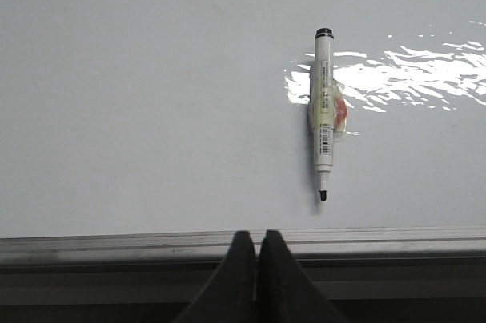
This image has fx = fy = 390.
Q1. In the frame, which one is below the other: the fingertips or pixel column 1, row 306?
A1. Pixel column 1, row 306.

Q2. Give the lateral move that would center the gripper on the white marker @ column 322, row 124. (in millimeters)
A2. Right by 53 mm.

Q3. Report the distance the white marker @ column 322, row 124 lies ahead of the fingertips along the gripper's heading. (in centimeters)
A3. About 19.0 cm.

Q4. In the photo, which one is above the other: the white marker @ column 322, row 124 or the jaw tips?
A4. The white marker @ column 322, row 124.

